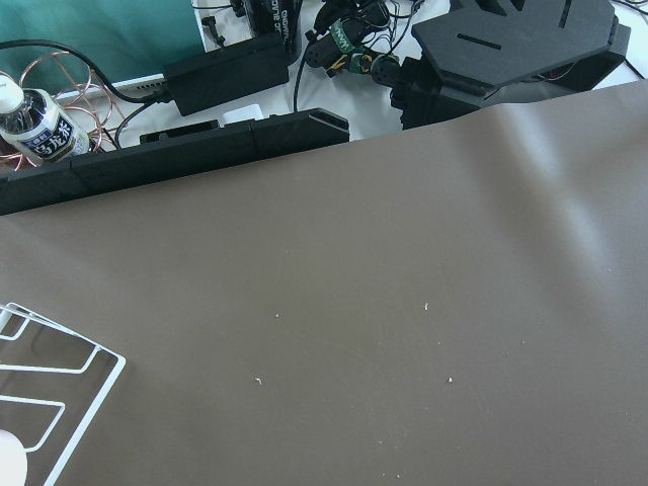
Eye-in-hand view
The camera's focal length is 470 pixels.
Find the depth of the surface at (491, 430).
A: 69 inches
B: 8 inches
C: 17 inches
D: 34 inches
C
Find the depth of the surface at (362, 236).
A: 10 inches
B: 19 inches
C: 36 inches
B
Find the depth of the surface at (383, 361).
A: 12 inches
B: 17 inches
B
